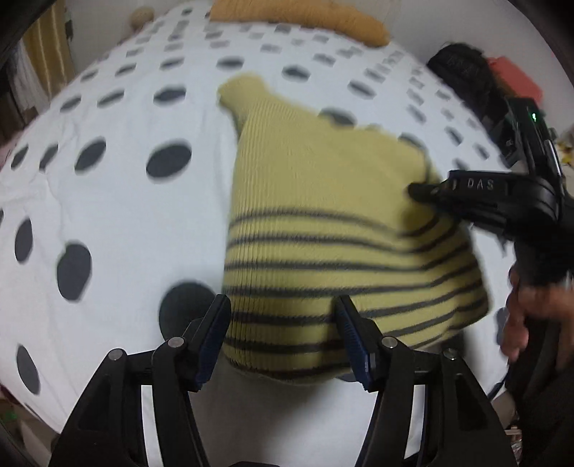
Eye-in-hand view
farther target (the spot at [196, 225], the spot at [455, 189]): The spot at [196, 225].
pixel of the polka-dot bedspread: [118, 200]
